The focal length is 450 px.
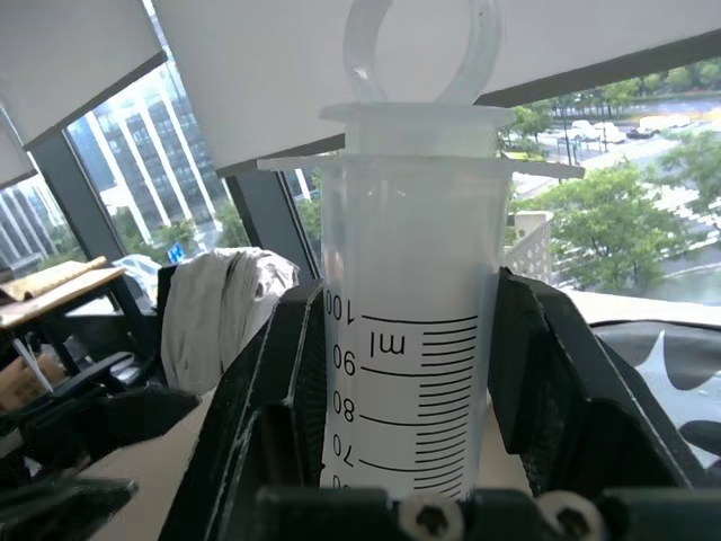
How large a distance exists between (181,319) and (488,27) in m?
1.029

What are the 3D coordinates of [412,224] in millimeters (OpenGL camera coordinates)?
(9, 8, -76)

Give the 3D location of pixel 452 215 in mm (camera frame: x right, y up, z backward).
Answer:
(16, 10, -76)

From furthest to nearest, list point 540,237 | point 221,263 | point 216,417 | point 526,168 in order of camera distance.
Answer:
point 221,263 > point 540,237 > point 526,168 > point 216,417

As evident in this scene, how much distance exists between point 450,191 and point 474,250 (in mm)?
12

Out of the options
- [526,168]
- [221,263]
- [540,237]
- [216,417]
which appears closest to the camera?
[216,417]

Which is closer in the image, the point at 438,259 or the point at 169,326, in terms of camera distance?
the point at 438,259

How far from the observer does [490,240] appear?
8.1cm

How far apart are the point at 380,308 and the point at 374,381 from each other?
1.5cm

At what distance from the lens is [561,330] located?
0.070 metres

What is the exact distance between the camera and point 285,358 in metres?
0.068

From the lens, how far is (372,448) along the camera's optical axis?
0.089 metres

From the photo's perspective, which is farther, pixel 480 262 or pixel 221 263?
pixel 221 263

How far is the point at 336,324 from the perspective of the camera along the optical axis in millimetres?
86

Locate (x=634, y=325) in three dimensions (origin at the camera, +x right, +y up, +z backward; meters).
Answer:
(0.224, -0.042, -0.356)

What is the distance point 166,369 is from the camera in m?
1.050

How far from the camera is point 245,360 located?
7.0 centimetres

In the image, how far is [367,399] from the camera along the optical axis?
3.38 inches

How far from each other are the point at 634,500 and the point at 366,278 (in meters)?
0.049

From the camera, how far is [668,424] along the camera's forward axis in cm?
6.1

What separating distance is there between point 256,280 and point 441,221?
0.874 meters
